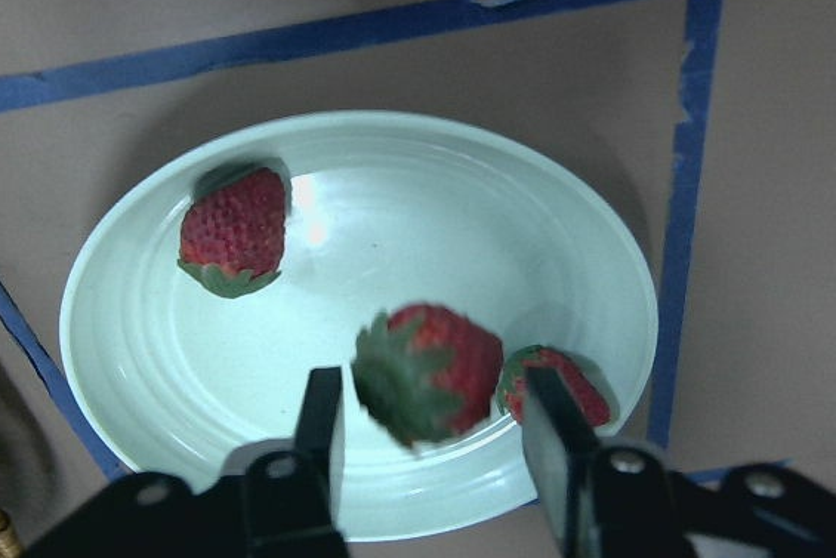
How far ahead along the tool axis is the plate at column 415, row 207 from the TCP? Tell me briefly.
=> Close to 0.066 m.
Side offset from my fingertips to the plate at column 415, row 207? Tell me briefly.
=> 0.004 m left or so.
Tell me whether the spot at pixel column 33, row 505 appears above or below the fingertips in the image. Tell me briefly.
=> In the image, the spot at pixel column 33, row 505 is below the fingertips.
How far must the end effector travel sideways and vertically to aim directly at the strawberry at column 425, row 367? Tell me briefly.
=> You'd go 0.003 m left and 0.014 m up.
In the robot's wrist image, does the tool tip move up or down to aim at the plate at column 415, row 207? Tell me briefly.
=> Shift up, then it points at the plate at column 415, row 207.
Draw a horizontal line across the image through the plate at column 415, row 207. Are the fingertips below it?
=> Yes.
